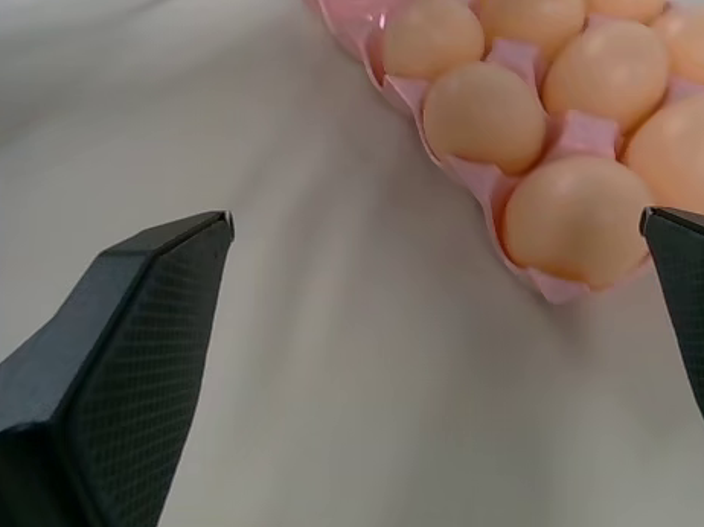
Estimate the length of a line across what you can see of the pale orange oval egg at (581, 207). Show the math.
True size ≈ 3.6 cm
Endpoints: (560, 278), (597, 159)
Size in pixels = √((597 - 560)² + (278 - 159)²) = 125 px
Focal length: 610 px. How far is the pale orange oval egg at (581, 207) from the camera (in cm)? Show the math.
Distance = focal length × true size / size in pixels = 610 × 3.6 / 125 = 17.6 cm
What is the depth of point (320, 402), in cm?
16.9
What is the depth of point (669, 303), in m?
0.10
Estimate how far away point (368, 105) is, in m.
0.27
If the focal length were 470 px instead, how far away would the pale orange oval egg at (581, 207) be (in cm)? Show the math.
Distance = focal length × true size / size in pixels = 470 × 3.6 / 125 = 13.5 cm
